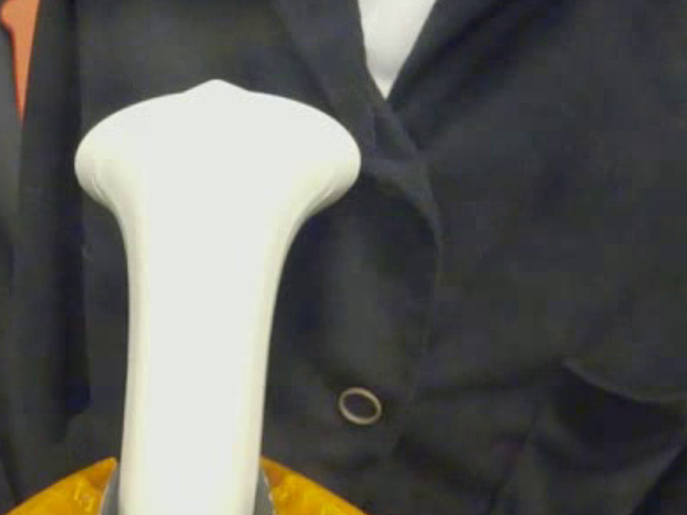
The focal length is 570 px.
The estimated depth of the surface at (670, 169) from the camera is 9 in.
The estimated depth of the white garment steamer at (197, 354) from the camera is 5 in.
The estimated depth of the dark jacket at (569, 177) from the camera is 9 in.
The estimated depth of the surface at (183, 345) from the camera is 5 in.
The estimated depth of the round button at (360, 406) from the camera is 11 in.
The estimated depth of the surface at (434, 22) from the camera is 9 in.
